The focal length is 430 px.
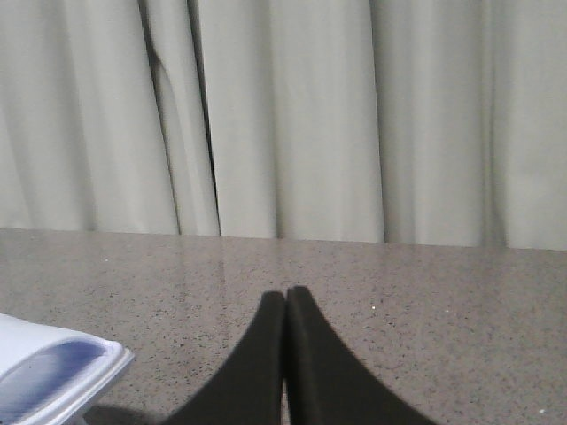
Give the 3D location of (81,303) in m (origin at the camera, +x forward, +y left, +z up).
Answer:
(0.513, 0.241, -0.117)

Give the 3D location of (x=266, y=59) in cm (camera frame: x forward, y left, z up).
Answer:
(66.5, 3.2, 22.0)

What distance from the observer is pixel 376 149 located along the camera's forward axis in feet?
2.112

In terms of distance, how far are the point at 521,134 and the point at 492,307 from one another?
0.840 ft

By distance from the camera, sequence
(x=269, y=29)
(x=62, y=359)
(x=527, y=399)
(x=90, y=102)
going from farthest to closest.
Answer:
(x=90, y=102) > (x=269, y=29) > (x=527, y=399) > (x=62, y=359)

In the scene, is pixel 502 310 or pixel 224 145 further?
pixel 224 145

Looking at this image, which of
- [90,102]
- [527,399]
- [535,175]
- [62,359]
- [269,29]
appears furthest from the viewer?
[90,102]

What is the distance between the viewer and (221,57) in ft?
2.151

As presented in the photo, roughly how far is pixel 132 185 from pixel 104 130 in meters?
0.105

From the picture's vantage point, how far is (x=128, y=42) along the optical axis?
2.240ft

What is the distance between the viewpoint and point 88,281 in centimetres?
57.4

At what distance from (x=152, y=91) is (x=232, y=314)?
0.423 metres

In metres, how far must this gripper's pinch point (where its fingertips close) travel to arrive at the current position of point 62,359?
0.194

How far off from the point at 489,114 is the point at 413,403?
0.424 metres

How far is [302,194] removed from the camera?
70.3 cm

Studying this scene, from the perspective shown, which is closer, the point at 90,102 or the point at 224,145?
the point at 224,145

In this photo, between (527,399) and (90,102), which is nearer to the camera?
(527,399)

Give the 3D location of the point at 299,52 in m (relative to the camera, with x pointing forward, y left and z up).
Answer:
(0.650, -0.019, 0.225)

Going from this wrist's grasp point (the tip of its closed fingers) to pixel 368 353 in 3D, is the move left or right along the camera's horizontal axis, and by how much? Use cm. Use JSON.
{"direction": "right", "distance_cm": 7.2}

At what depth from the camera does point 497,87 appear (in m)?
0.581

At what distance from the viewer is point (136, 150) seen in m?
0.731

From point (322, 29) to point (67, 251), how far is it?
522mm

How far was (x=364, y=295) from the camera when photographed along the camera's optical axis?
0.498 meters

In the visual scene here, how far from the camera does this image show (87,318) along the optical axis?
47.5 centimetres

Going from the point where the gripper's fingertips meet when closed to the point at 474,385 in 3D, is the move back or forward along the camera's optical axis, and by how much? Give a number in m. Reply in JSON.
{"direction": "forward", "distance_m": 0.221}

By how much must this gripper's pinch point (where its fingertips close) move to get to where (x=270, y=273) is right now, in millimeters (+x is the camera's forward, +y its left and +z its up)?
(457, 22, -61)

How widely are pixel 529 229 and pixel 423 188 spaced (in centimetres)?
15.1
